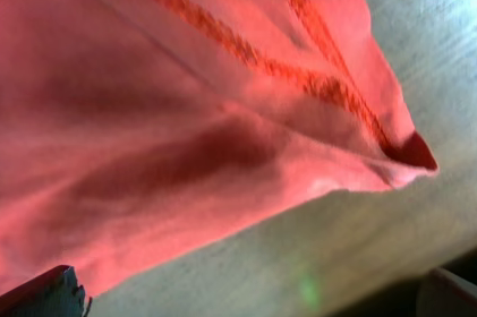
Question: Is the cloth @ x=145, y=92 less than 10 cm from where the fingers end? Reply YES or NO.
Answer: YES

